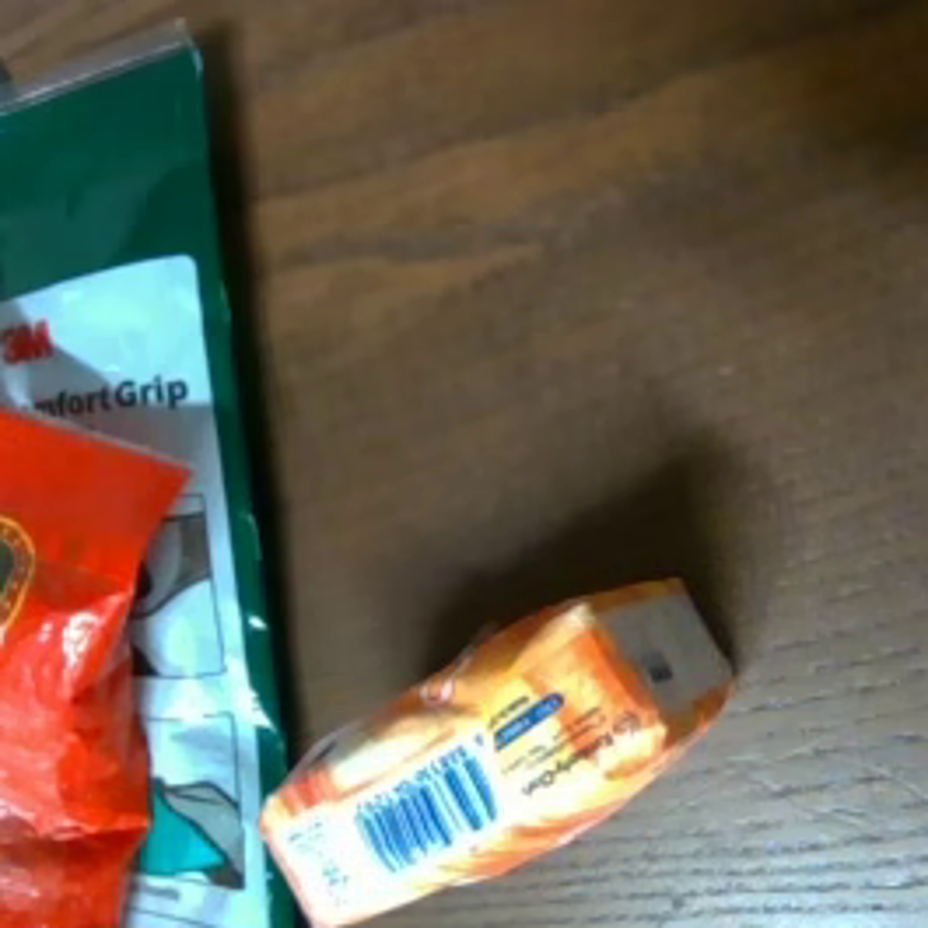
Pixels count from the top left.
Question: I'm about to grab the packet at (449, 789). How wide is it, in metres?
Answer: 0.032 m, roughly.

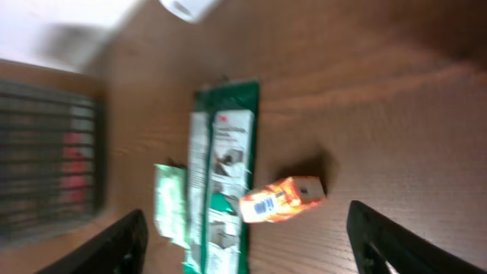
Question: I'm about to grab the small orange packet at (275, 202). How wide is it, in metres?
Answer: 0.035 m, roughly.

